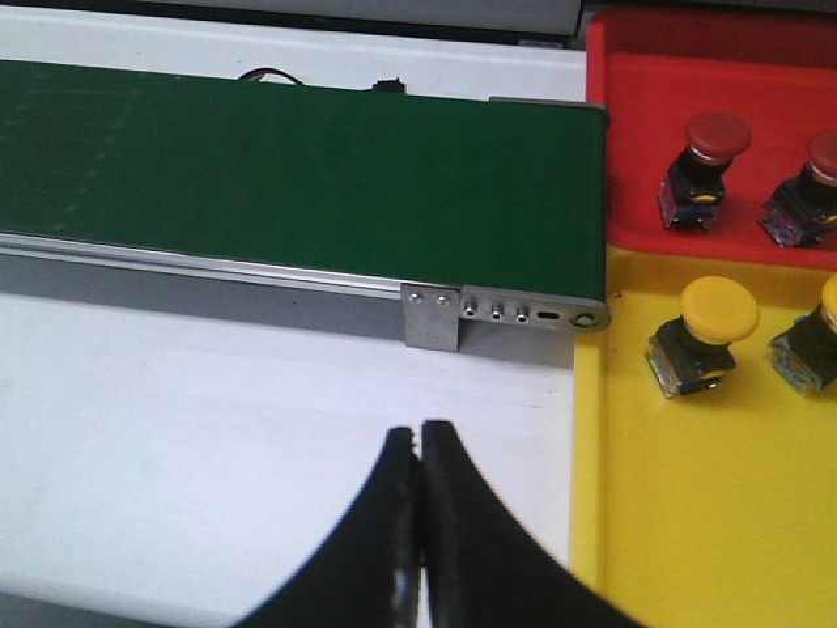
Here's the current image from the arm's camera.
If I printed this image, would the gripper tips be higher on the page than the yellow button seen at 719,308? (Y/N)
N
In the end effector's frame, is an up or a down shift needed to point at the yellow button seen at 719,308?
down
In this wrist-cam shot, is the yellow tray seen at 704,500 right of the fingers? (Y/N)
Y
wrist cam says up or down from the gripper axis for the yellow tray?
down
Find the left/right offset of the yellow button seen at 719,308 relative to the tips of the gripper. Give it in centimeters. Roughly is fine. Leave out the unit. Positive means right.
15
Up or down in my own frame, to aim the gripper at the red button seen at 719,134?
up
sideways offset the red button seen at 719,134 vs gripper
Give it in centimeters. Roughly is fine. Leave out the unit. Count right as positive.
18
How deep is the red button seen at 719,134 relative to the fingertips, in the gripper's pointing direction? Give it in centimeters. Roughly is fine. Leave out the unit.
30
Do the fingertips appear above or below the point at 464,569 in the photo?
above
